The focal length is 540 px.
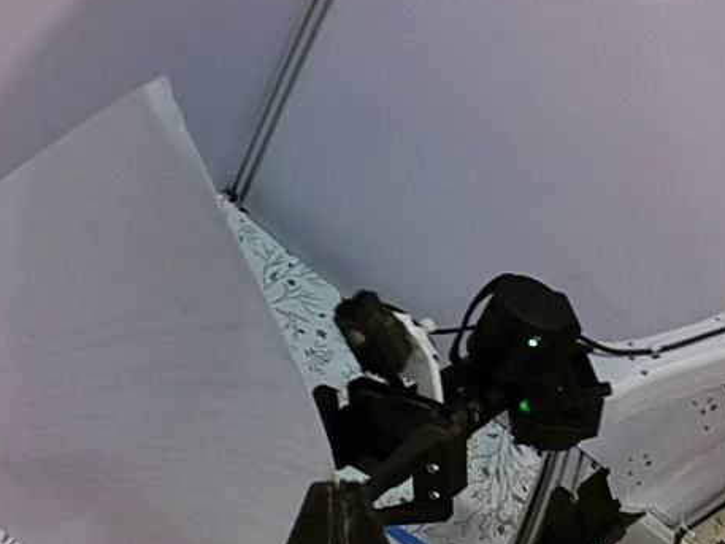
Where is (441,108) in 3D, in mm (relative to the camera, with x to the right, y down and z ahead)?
(119, -241, 772)

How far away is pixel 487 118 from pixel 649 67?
245 mm

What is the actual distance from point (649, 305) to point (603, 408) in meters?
0.39

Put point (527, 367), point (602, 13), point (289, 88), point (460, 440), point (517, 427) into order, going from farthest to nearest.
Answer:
point (289, 88), point (602, 13), point (517, 427), point (527, 367), point (460, 440)

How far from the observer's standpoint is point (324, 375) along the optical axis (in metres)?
0.73

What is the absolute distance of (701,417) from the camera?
19.26 inches

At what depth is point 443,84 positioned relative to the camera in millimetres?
758

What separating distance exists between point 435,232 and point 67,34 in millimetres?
593

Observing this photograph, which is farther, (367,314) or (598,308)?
(598,308)

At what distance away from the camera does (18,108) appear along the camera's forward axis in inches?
18.53

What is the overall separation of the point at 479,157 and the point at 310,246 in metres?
0.35

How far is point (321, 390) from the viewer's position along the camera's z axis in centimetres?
39.0

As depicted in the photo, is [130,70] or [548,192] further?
[548,192]

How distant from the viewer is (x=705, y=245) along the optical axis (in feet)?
2.15

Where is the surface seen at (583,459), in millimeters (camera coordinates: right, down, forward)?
(374, 322, 836)

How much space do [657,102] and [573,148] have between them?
13.7 centimetres

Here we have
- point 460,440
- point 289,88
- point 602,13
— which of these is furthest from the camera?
point 289,88

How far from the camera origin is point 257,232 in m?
0.90

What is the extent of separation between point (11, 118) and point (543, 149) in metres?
0.68

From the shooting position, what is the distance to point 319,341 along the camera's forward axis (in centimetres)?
77.3

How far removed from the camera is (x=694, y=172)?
0.63 m

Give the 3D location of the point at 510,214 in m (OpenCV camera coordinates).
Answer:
(0.219, -0.082, 0.778)

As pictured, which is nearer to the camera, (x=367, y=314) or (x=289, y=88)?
(x=367, y=314)
